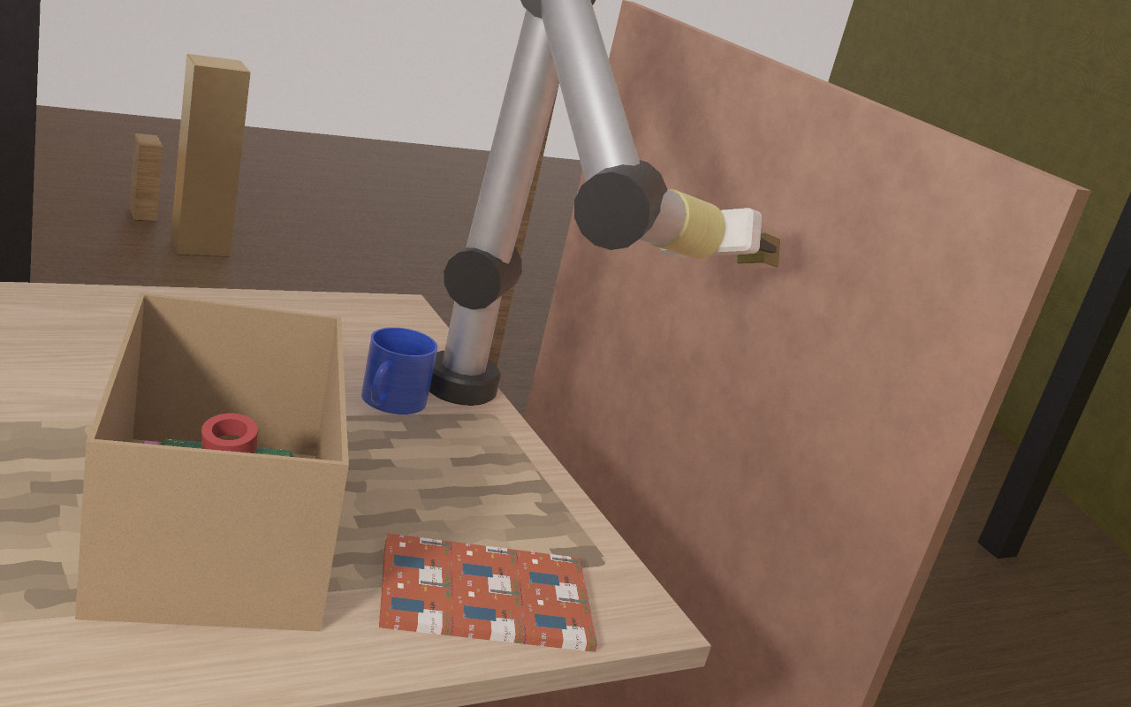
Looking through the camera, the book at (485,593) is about one thousand sixty-five millimetres away.
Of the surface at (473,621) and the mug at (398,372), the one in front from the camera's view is the surface at (473,621).
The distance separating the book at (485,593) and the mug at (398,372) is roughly three hundred seventy-one millimetres.
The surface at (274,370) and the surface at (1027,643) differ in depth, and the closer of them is the surface at (274,370).
